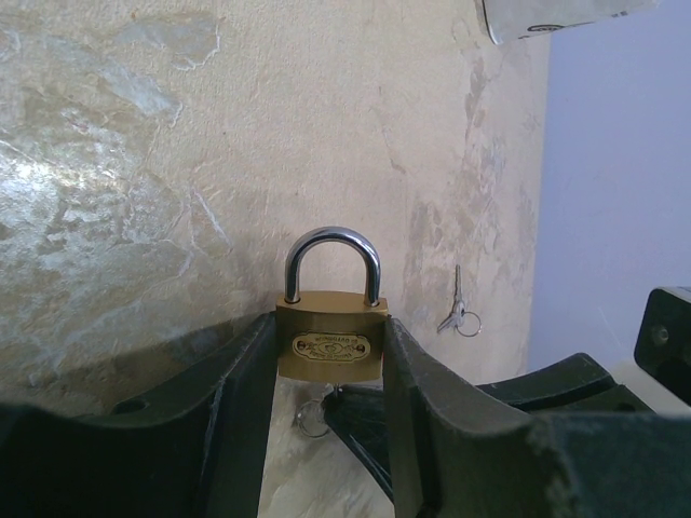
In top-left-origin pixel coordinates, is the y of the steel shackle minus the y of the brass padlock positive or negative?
negative
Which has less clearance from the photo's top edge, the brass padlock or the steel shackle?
the steel shackle
